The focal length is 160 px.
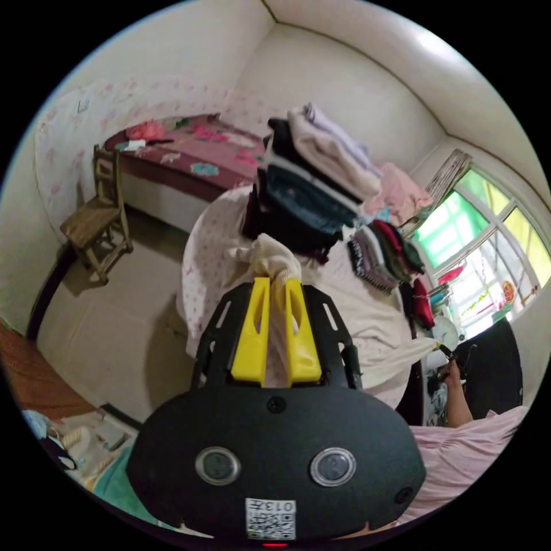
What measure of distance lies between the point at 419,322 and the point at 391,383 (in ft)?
2.343

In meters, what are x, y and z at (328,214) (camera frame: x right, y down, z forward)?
(0.179, -0.235, 0.540)

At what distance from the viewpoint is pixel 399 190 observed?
173.6 centimetres

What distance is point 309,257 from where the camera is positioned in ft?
2.386

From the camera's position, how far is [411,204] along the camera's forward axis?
166.4 centimetres

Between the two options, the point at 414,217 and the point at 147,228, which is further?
the point at 414,217

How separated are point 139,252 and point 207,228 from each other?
1.159 m

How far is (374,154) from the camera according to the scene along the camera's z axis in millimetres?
1934

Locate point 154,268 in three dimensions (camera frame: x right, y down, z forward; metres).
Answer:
(-1.061, -0.097, 1.149)

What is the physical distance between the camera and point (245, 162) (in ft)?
3.962

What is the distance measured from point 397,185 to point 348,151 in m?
2.330

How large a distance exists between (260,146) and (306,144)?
1997 millimetres

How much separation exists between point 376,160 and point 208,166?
2.733m

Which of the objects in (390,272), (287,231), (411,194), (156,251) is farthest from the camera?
(411,194)

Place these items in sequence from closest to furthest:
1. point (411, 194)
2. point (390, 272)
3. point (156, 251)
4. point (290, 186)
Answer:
point (290, 186), point (390, 272), point (156, 251), point (411, 194)

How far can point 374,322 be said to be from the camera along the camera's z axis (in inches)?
29.34

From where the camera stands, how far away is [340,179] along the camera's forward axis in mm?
407

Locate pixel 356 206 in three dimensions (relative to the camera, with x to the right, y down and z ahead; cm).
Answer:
(28.3, -26.6, 50.9)

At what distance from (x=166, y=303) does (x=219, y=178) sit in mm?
998

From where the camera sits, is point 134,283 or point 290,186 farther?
point 134,283

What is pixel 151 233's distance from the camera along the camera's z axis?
4.100 ft

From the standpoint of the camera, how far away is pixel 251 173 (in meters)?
1.117

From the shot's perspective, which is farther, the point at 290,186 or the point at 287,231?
the point at 287,231
